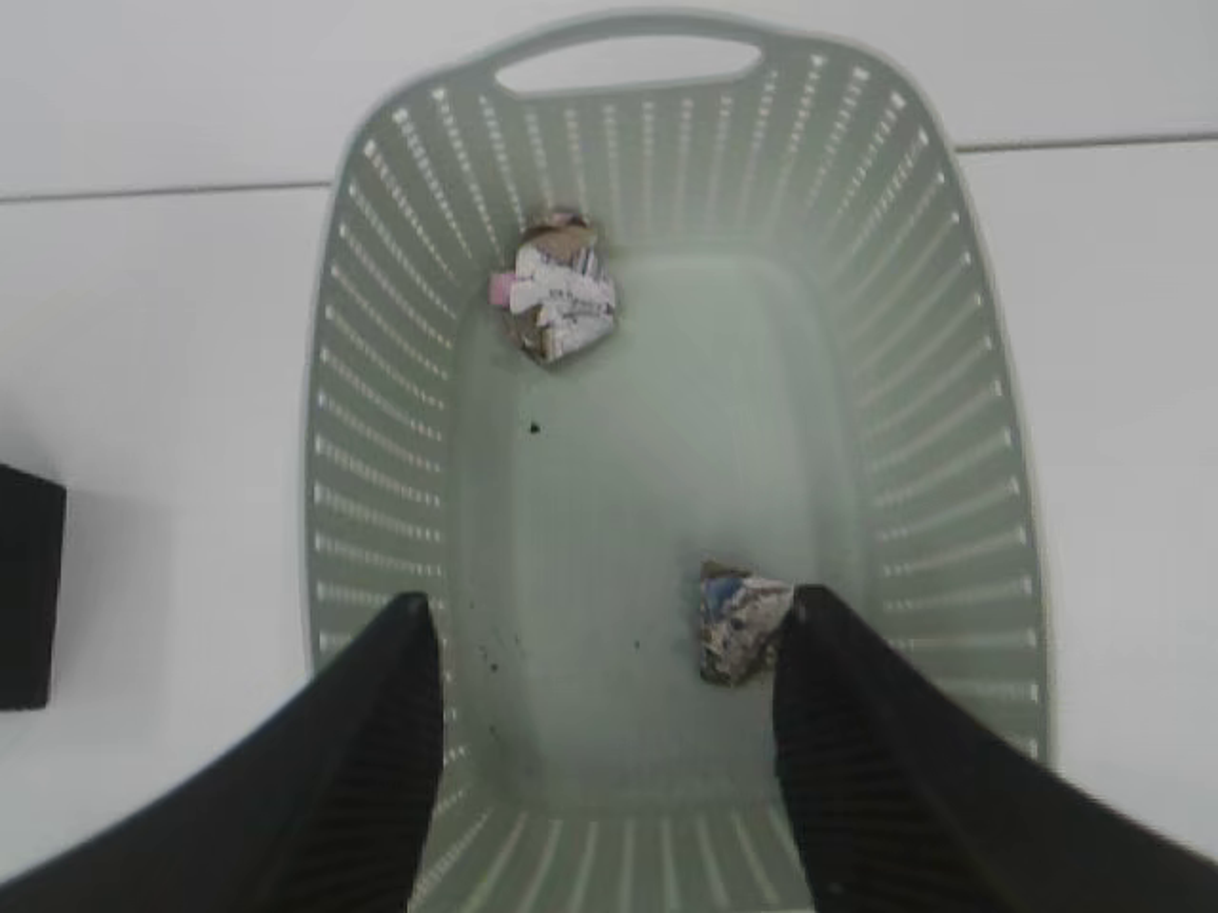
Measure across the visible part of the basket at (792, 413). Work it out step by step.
Physical span ≈ 16.0 cm
Edge pixels: (307, 483), (1020, 444)
Apparent span = sqrt((1020 - 307)^2 + (483 - 444)^2) = 714 px
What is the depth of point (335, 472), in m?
0.222
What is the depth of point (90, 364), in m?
0.314
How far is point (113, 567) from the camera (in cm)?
29.5
